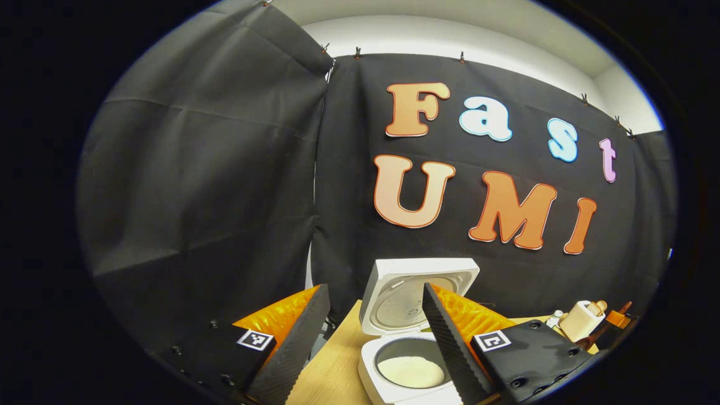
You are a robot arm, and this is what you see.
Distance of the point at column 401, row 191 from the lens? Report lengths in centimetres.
About 77.4 centimetres
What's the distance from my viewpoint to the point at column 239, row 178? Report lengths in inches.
About 20.8 inches
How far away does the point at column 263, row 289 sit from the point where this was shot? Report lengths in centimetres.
About 64.7 centimetres
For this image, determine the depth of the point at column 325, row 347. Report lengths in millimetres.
About 457 millimetres
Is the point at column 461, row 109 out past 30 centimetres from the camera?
Yes
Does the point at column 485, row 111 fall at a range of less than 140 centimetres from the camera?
Yes
